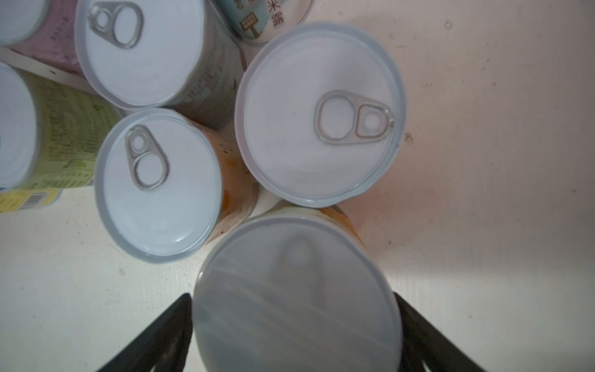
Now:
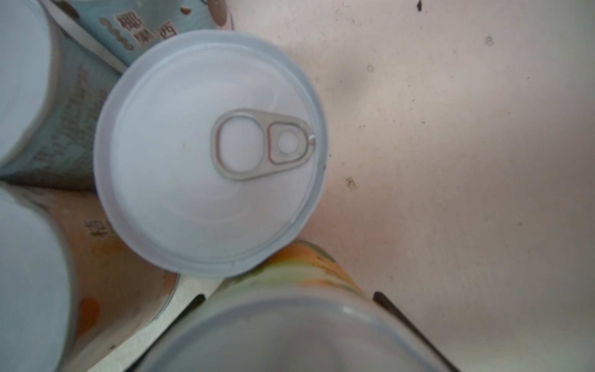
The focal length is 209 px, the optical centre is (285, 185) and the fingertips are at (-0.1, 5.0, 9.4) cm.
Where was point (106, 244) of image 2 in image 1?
[229, 160]
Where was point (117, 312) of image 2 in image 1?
[235, 206]
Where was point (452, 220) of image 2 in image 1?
[501, 179]
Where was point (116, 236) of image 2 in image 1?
[239, 158]
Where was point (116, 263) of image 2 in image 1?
[234, 173]
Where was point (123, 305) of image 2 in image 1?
[237, 202]
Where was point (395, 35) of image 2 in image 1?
out of view
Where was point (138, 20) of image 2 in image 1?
out of view
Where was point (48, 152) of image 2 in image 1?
[195, 91]
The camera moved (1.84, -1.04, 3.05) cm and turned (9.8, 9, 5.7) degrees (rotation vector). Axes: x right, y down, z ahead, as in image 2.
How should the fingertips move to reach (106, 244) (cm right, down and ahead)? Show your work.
Same point in image 1: (229, 160)
Lens distortion: small
Without the rotation = (229, 160) rotated by (-9.8, -9, -5.7) degrees = (192, 203)
Disparity in x = 192 - 106 = 86 px
Pixels from centre = 192 - 285 = -93 px
Depth = (focal length * move right - pixels from centre * move ahead) / disparity = (209 * 1.84 - (-93) * 3.05) / 86 = (384.56 - (-283.65)) / 86 = 668.21 / 86 = 7.8 cm
Right of the camera = (x - centre x) * depth / focal length = (106 - 285) * 7.8 / 209 = -6.7 cm
Down from the camera = (y - centre y) * depth / focal length = (244 - 185) * 7.8 / 209 = 2.2 cm
Offset = (right, down, depth) - fingertips = (-6.7, 2.2, 7.8) - (-0.1, 5.0, 9.4) = (-6.6, -2.8, -1.6) cm
Would closing now pinch that exact spot? no
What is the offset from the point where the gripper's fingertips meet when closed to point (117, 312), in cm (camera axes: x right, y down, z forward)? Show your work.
Same point in image 1: (235, 206)
Lens distortion: small
Without the rotation = (235, 206) rotated by (-9.8, -9, -5.7) degrees = (201, 252)
Disparity in x = 201 - 117 = 84 px
Pixels from centre = 201 - 285 = -84 px
Depth = (focal length * move right - pixels from centre * move ahead) / disparity = (209 * 1.84 - (-84) * 3.05) / 84 = (384.56 - (-256.2)) / 84 = 640.76 / 84 = 7.6 cm
Right of the camera: about -6.1 cm
Down from the camera: about 4.4 cm
Offset = (right, down, depth) - fingertips = (-6.1, 4.4, 7.6) - (-0.1, 5.0, 9.4) = (-6.0, -0.6, -1.8) cm
Would closing now pinch that exact spot? no
